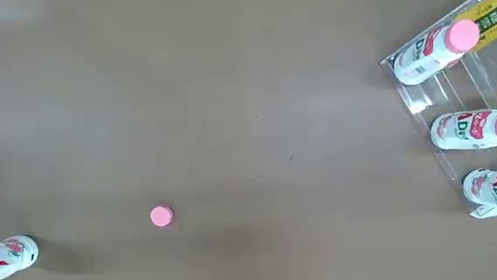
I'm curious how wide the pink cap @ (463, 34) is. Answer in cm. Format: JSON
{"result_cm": 4.1}
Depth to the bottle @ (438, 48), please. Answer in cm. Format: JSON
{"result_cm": 46.1}
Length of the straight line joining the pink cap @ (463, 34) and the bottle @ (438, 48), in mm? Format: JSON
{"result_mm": 36}
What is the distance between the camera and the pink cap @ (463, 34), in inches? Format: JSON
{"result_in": 17.0}
